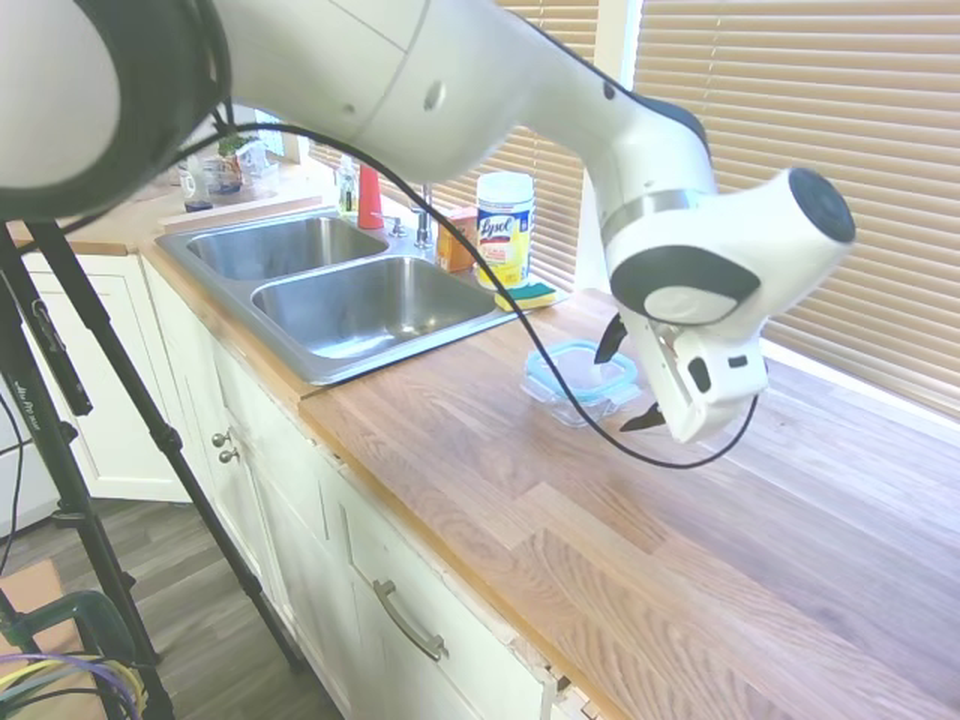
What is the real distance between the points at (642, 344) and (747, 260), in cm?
20.7
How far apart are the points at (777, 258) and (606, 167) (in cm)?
14.9
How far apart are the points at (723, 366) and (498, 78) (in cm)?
33.4
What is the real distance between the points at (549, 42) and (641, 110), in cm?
10.9
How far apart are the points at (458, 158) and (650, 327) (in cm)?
35.3
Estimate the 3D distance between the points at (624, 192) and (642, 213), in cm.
3.0
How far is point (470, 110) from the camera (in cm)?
29.6
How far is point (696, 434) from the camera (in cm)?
55.5
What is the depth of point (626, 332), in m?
0.658
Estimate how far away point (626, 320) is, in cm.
64.4
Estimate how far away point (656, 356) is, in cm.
60.2
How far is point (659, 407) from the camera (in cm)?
62.0
